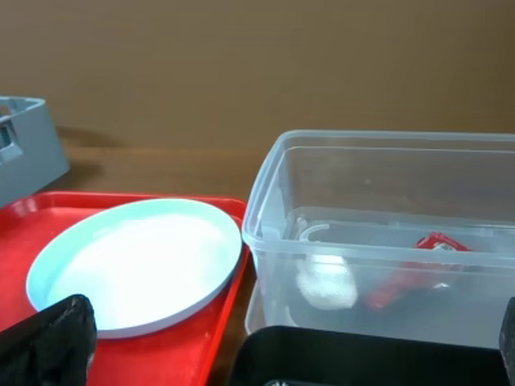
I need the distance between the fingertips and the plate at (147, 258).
341 mm
